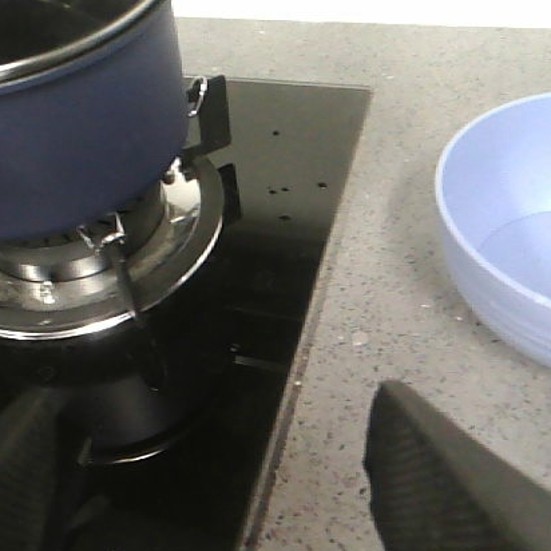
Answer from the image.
Approach-axis distance from fingertips to the bowl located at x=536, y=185, please. (in centimetres)
~22.3 cm

Is the target, the bowl, left or right of where the fingers are?
right

